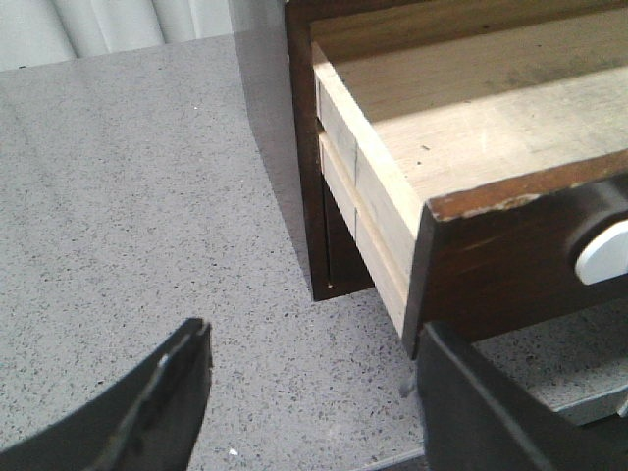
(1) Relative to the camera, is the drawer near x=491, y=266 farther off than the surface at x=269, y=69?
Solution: nope
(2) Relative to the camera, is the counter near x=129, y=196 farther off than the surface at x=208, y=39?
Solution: nope
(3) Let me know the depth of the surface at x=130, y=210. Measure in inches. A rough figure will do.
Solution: 17 in
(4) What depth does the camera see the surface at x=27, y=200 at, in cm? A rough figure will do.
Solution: 46 cm
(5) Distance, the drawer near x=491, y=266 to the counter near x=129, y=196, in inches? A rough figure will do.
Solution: 15 in
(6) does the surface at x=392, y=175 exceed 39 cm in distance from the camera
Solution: nope
